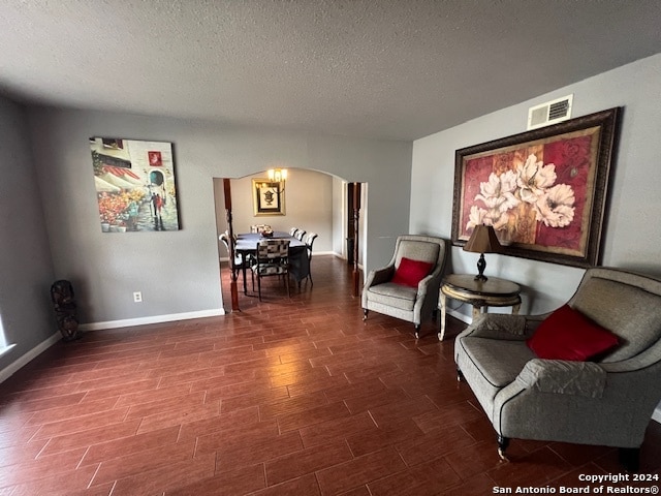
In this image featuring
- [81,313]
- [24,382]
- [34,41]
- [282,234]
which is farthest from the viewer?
[282,234]

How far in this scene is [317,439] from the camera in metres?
1.65

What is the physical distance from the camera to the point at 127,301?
317 centimetres

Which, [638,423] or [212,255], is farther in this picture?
[212,255]

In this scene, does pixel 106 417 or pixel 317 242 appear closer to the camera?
pixel 106 417

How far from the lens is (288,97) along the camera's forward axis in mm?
2395

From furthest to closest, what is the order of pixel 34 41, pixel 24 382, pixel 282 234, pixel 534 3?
1. pixel 282 234
2. pixel 24 382
3. pixel 34 41
4. pixel 534 3

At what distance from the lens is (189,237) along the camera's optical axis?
3.29 metres

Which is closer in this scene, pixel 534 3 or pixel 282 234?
pixel 534 3

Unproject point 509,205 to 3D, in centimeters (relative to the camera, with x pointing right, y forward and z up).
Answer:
(174, 265, 42)

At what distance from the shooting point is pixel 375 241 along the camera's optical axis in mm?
4098

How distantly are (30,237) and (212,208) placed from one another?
1.63m

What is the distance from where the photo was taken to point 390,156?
3971 millimetres

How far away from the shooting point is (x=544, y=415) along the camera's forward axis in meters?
1.40

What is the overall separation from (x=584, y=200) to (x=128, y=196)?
4.25 meters

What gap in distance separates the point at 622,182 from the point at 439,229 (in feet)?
6.05

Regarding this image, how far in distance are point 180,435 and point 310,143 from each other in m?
3.22

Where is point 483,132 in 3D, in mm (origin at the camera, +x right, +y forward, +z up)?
(1639, 2920, 1231)

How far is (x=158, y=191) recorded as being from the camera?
10.1ft

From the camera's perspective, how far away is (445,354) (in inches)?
102

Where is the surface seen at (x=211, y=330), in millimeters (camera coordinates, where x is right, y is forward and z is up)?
(-1360, 3115, -936)

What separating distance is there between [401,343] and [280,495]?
1.77 metres

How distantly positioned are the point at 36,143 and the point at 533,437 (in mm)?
4621
